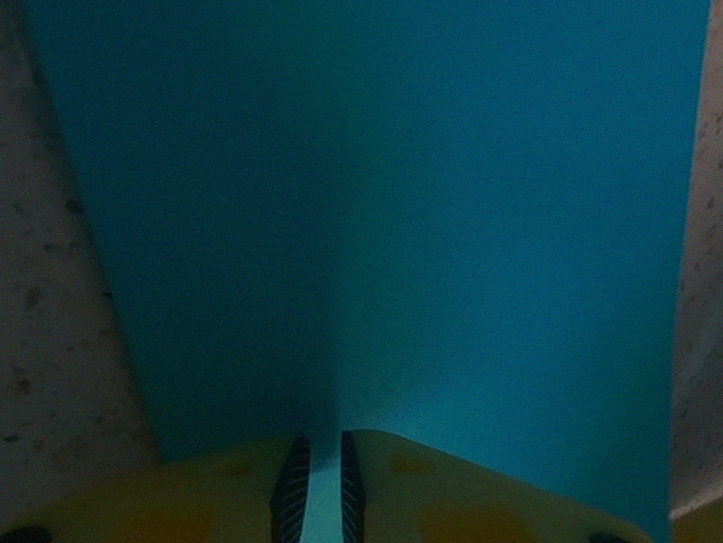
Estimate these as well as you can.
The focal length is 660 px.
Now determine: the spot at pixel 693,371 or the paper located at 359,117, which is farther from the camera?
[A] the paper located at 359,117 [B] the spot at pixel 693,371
B
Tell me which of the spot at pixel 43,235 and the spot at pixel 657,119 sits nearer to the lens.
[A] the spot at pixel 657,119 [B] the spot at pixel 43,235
B
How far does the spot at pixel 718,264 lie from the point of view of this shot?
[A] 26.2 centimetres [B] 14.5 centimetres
B
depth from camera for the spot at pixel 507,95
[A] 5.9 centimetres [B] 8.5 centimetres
B
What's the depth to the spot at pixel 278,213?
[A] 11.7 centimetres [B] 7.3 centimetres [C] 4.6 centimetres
B
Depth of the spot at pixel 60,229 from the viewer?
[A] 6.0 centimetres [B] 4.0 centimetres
A
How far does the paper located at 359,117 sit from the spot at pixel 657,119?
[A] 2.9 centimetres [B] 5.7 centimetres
B
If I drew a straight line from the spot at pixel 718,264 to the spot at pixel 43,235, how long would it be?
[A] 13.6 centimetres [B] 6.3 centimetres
A
